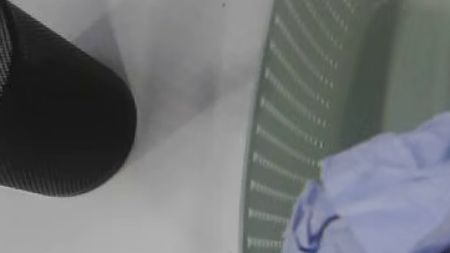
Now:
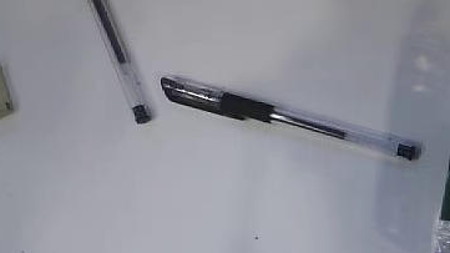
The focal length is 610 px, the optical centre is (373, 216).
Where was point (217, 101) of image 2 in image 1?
out of view
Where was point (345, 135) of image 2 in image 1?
out of view
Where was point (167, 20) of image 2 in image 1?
out of view
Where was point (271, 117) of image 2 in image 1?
out of view
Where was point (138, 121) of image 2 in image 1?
out of view
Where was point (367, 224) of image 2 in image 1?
out of view
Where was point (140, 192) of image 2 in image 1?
out of view
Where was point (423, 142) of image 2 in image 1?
out of view
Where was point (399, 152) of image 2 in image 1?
out of view
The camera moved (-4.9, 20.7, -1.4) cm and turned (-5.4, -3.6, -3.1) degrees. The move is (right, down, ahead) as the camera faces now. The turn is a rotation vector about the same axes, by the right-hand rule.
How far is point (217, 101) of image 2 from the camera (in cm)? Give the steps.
In image 1: out of view, so can't triangulate
Depth ~ 34.7 cm
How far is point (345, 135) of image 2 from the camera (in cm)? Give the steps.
In image 1: out of view, so can't triangulate
Depth ~ 34.1 cm
